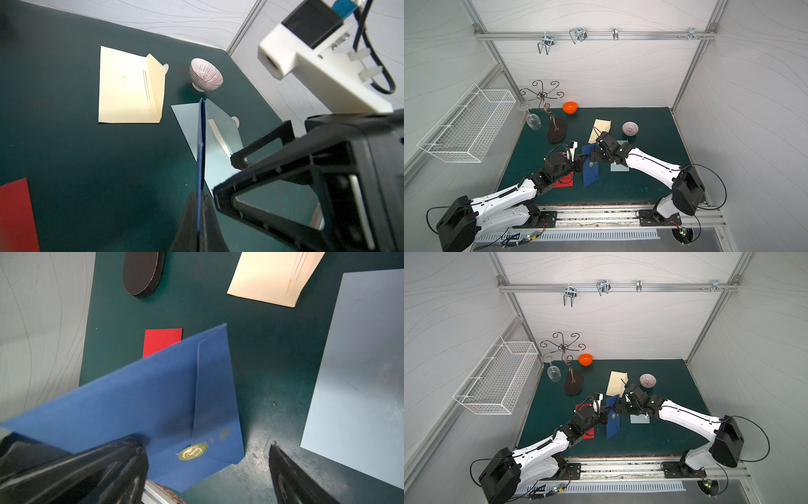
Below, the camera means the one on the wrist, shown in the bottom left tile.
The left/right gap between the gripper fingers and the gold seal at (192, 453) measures 1.3cm left.
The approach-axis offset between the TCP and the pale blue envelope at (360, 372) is 8.9cm.
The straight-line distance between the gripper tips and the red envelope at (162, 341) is 24.3cm.
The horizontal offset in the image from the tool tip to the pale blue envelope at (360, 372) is 18.2cm right.
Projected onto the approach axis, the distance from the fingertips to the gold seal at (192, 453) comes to 2.9cm.
